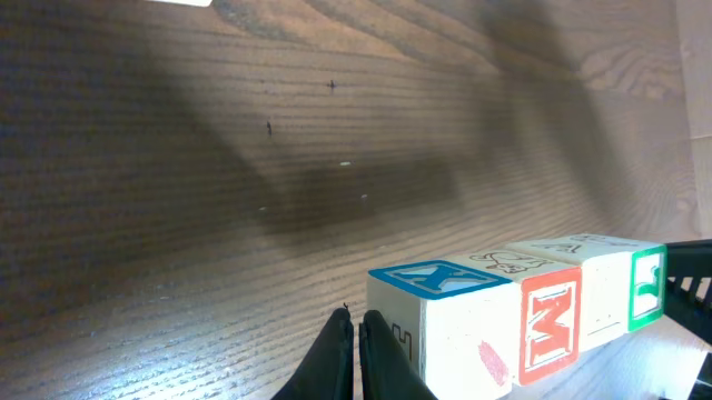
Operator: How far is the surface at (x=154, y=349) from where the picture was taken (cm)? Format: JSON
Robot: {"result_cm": 11.4}
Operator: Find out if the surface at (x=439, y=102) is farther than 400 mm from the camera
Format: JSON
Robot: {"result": false}
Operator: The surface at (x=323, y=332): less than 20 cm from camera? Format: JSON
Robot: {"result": true}
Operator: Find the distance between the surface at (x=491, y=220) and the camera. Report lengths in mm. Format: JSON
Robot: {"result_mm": 236}
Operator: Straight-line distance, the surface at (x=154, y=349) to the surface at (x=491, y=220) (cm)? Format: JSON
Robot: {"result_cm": 19.8}
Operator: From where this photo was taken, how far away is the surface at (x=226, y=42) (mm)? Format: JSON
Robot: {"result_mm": 133}
